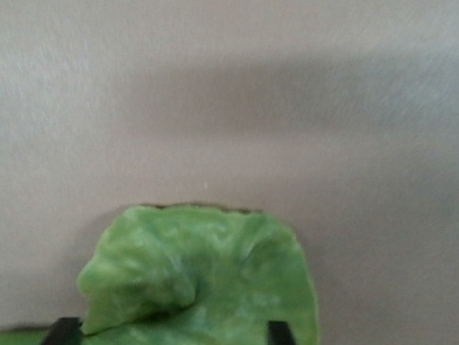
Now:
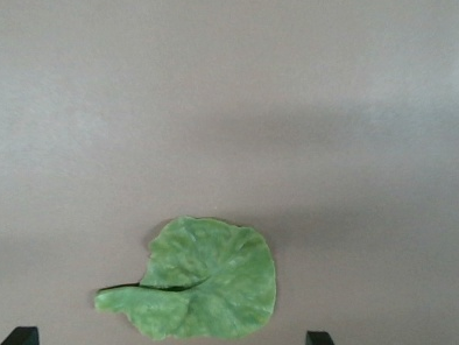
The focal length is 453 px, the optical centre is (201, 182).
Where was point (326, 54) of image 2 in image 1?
out of view
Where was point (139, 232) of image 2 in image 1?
[68, 230]
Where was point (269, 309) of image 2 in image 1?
out of view
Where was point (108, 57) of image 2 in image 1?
out of view
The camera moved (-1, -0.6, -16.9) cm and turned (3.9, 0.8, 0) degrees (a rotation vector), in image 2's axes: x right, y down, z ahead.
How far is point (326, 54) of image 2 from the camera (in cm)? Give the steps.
Same point in image 1: out of view, so can't triangulate
Depth by eye ≈ 35.4 cm
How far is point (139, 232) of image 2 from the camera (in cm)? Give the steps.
Same point in image 1: (68, 230)
Lens distortion: small
Without the rotation = (68, 230) rotated by (-3.9, -0.8, 0) degrees = (60, 262)
Disparity in x = 60 - 139 = -79 px
Pixels from centre = 60 - 201 = -141 px
Depth = (focal length · move right - pixels from centre · move ahead) / disparity = (453 · (-1) - (-141) · (-16.9)) / (-79) = (-453 - 2382.9) / (-79) = -2835.9 / (-79) = 35.9 cm
